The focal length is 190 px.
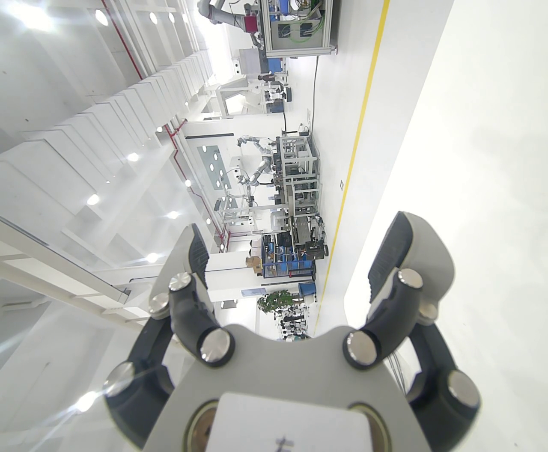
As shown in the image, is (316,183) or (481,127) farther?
(316,183)

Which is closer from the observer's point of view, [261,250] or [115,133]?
[115,133]

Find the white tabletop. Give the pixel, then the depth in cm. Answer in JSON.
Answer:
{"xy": [479, 128], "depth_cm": 20.6}

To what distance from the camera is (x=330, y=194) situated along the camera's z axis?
140.84 inches

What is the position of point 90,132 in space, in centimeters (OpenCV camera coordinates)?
(-271.7, -107.1, 258.0)

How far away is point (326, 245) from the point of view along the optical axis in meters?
4.263

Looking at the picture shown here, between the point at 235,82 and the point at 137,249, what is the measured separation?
5125mm

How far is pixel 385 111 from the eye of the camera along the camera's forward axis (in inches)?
61.99

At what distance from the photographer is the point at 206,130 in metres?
5.915

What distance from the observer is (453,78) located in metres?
0.228

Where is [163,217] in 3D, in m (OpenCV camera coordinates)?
(-3.160, 0.151, 4.706)

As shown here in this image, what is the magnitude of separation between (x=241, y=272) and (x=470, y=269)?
6383mm

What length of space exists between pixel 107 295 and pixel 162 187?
2581mm

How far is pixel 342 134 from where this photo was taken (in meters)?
2.638

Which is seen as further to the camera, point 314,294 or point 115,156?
point 314,294

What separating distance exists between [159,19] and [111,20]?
4.202ft

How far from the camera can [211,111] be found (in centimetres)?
617.1

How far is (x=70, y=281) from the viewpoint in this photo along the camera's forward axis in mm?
2651
